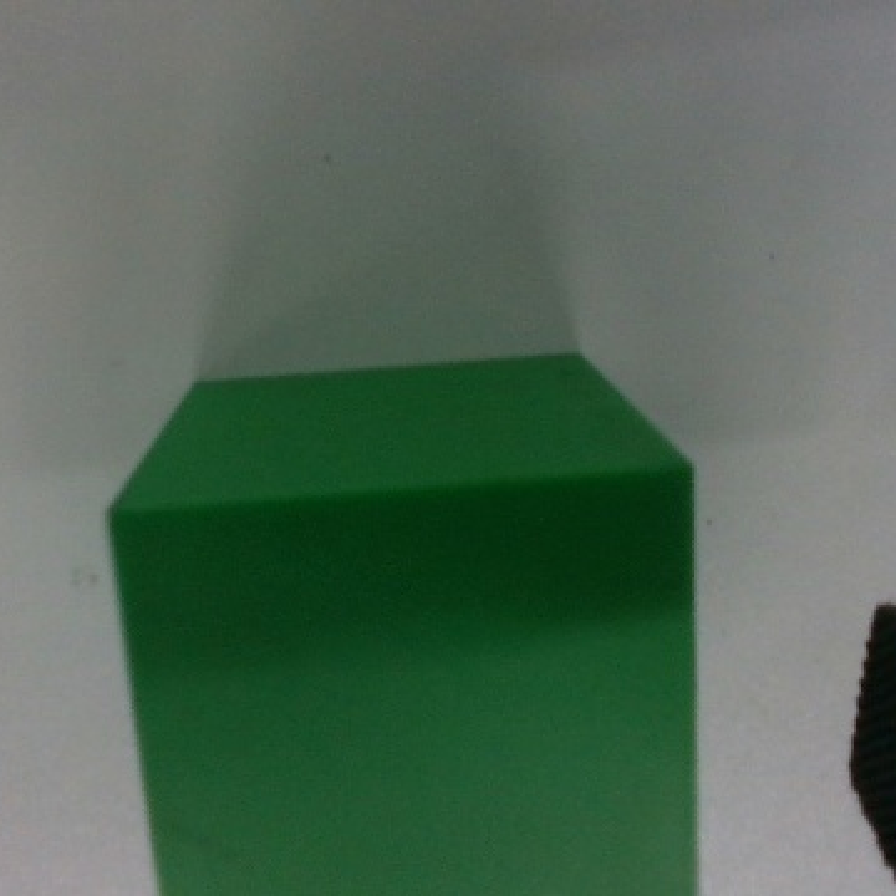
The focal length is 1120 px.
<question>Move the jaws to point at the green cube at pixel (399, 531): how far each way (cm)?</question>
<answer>left by 0.4 and up by 3.5</answer>
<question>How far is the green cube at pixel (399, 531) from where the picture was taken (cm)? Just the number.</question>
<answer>8.9</answer>
